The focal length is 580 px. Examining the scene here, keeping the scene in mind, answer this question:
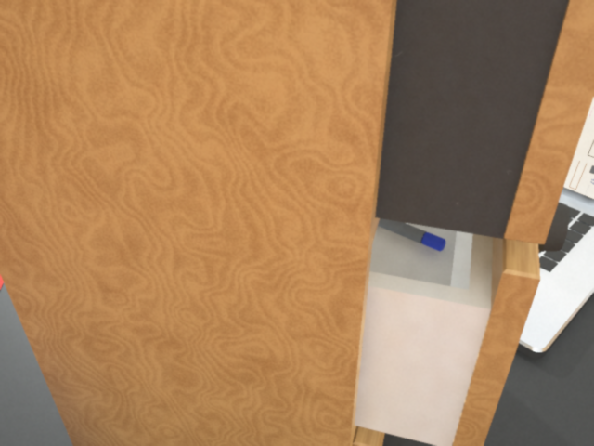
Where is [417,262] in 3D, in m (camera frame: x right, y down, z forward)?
(0.074, 0.024, 0.353)

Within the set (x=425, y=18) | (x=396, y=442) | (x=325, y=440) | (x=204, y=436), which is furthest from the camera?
(x=396, y=442)

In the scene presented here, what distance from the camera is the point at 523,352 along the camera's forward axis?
0.461m

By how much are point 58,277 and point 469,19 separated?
18.3cm

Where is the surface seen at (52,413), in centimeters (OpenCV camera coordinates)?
(-17.9, 13.9, 42.2)

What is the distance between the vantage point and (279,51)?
15.1 centimetres

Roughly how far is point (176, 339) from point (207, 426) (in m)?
0.059

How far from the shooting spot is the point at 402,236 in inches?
14.69

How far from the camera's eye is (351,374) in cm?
22.1

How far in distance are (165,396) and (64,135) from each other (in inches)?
5.32

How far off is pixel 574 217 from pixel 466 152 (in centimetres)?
47.8

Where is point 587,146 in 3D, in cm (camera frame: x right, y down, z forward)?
(29.9, -7.9, 59.2)

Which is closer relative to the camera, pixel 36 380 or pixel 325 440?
pixel 325 440

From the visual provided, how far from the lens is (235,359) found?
23.6 cm

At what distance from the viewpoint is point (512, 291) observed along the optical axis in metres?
0.194

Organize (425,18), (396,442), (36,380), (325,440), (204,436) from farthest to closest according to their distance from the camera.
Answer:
(36,380)
(396,442)
(204,436)
(325,440)
(425,18)

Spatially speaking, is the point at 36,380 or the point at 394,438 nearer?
the point at 394,438

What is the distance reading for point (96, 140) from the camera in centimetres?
18.7

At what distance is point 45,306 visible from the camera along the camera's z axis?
25.2cm

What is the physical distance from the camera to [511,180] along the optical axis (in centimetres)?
17.2

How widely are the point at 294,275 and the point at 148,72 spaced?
0.081 metres

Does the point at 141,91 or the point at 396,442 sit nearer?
the point at 141,91

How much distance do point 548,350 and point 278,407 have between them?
0.306 metres
